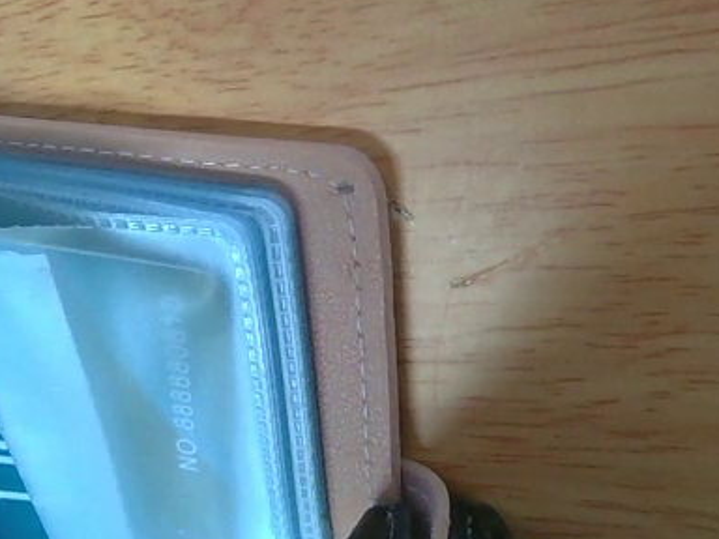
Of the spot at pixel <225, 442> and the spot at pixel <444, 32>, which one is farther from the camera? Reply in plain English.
Between the spot at pixel <444, 32> and the spot at pixel <225, 442>, the greater distance from the camera belongs to the spot at pixel <225, 442>.
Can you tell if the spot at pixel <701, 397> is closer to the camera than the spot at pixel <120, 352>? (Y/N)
Y.
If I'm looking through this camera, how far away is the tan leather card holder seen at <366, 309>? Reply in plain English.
The z-distance from the camera to the tan leather card holder seen at <366, 309> is 0.084 m.
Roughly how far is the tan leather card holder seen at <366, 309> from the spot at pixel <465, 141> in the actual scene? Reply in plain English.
The spot at pixel <465, 141> lies at a distance from the tan leather card holder seen at <366, 309> of about 0.023 m.
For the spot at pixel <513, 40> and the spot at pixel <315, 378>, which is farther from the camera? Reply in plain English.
Of the spot at pixel <513, 40> and the spot at pixel <315, 378>, the one with the larger depth is the spot at pixel <315, 378>.
